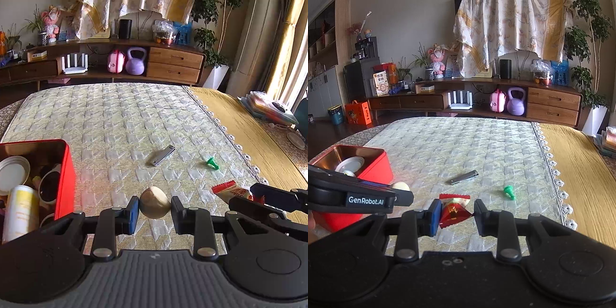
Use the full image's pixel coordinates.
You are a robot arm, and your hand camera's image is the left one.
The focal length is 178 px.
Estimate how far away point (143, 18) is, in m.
1.37
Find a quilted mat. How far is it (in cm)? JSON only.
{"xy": [114, 123], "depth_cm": 36.6}
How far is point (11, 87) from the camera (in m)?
1.42
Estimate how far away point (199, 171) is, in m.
0.30
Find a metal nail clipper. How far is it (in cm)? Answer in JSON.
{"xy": [163, 155], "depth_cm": 30.7}
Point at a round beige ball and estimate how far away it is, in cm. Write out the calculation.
Location: (154, 205)
Opposite edges: (142, 192), (165, 215)
Span in pixels = √((165 − 142)² + (215 − 192)²) = 33 px
Real span ≈ 2.7 cm
Depth = focal length × real span / span in pixels = 178 × 2.7 / 33 = 14.6 cm
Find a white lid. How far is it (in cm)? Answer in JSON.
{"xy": [10, 175], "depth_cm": 19.7}
